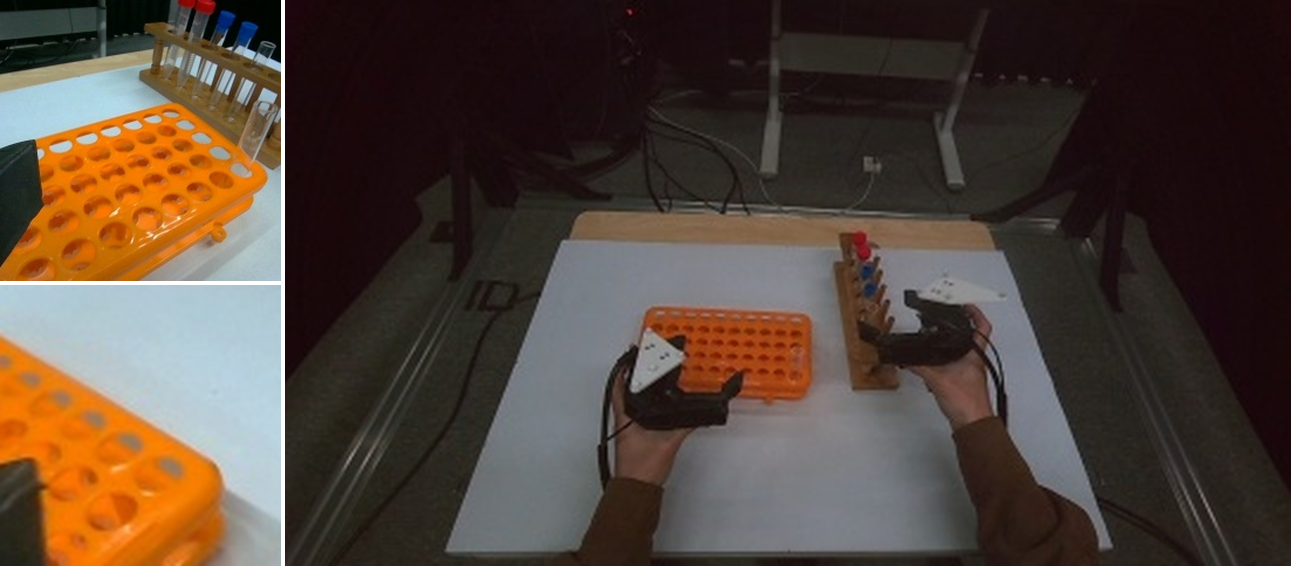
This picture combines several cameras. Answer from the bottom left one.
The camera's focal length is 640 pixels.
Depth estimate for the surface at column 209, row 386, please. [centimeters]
Close to 34.2cm.
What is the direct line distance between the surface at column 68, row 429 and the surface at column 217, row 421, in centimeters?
They're about 8.6cm apart.
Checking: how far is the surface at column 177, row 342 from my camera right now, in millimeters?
Somewhere near 378mm.
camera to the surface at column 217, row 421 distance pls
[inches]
Estimated at 12.6in.
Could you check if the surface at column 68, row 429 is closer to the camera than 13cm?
no
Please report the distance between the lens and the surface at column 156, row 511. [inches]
8.6in, roughly.
